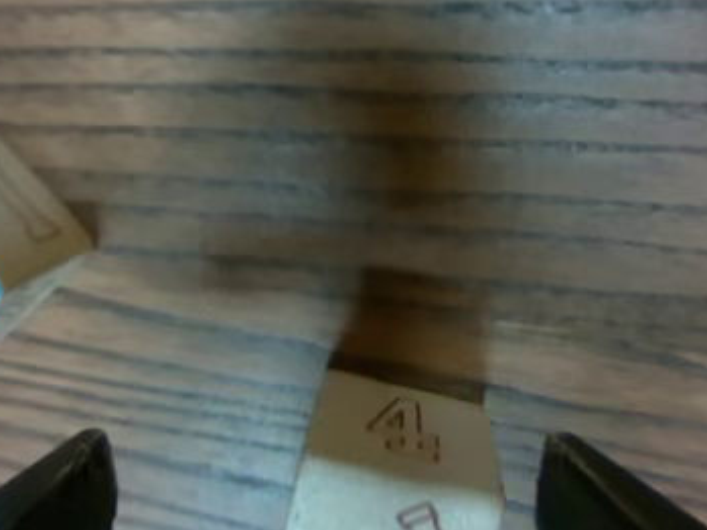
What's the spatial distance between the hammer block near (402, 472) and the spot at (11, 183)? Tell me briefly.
Best guess: 8.1 centimeters.
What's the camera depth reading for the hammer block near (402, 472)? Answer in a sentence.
The camera is 9.5 centimeters from the hammer block near (402, 472).
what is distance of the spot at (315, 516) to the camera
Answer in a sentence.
It's roughly 9.5 centimeters from the lens.
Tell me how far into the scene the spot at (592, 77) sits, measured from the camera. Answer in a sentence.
The spot at (592, 77) sits about 10.7 centimeters away.
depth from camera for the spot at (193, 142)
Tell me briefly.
About 11.5 centimeters.
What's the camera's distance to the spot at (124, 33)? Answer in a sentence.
I'd estimate 11.1 centimeters.
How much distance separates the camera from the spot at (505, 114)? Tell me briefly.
Close to 11.0 centimeters.
